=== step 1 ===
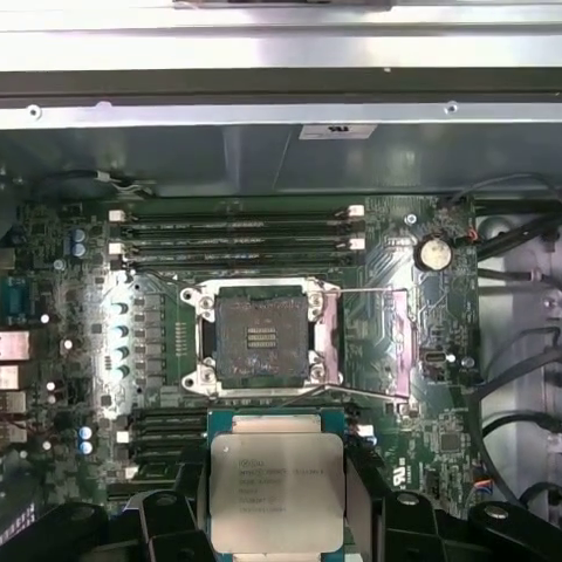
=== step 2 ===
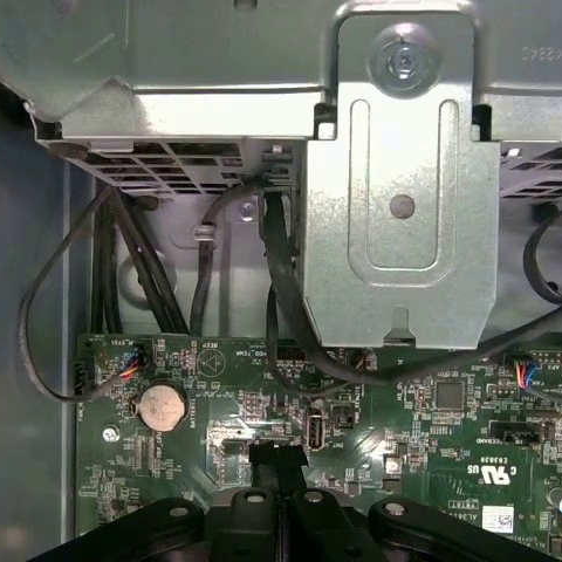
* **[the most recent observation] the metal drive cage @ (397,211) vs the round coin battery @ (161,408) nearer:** The metal drive cage.
